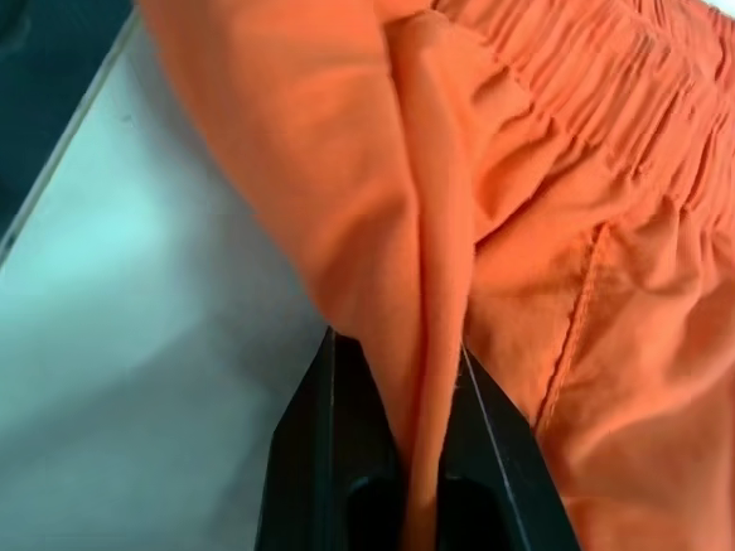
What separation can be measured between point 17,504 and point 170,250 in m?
0.05

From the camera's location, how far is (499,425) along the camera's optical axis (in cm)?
6.4

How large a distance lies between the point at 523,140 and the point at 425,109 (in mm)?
36

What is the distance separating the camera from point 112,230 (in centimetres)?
8.2

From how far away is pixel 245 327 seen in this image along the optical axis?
0.09 m

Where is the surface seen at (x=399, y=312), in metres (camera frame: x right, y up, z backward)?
(0.004, -0.005, -0.063)

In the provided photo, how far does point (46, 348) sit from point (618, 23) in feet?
0.45

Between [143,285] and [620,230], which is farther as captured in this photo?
[620,230]

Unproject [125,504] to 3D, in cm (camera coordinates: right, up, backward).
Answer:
(-4.0, -3.8, -8.2)

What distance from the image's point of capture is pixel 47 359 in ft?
0.26

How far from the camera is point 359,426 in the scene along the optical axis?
6.1cm

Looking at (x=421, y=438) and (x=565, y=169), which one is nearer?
(x=421, y=438)

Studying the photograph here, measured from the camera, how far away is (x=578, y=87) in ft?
0.37

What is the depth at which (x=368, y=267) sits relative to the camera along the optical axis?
0.07m

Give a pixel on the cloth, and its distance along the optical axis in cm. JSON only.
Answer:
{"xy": [425, 352], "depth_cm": 6.4}

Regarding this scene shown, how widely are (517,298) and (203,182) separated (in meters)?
0.06

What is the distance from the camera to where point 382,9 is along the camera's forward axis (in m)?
0.09
